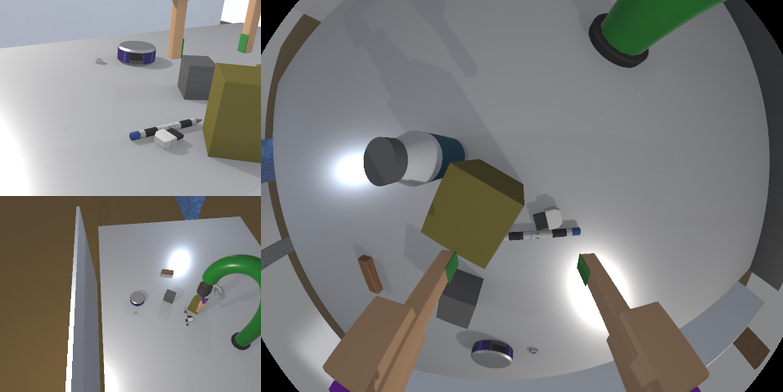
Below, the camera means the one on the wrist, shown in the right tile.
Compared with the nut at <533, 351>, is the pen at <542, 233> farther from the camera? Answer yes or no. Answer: No
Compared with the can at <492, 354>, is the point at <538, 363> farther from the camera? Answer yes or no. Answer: Yes
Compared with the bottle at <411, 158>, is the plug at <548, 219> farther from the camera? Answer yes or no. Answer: Yes
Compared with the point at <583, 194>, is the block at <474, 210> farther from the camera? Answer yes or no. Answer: No
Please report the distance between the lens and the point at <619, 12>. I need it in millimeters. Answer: Approximately 105 millimeters
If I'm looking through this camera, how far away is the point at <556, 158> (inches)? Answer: Approximately 8.4 inches
